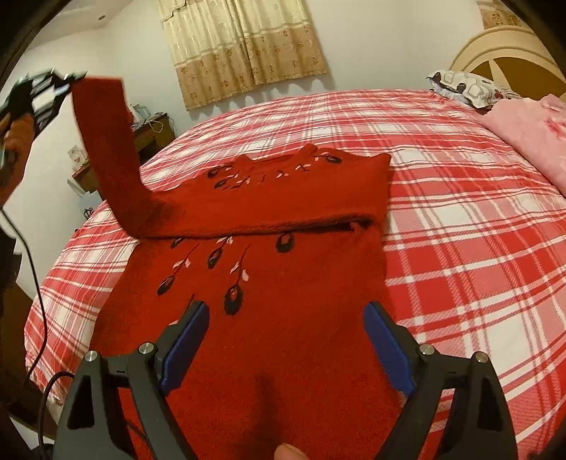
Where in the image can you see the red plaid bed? (460, 230)
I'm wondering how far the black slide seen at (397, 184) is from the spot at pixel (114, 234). Black slide not visible
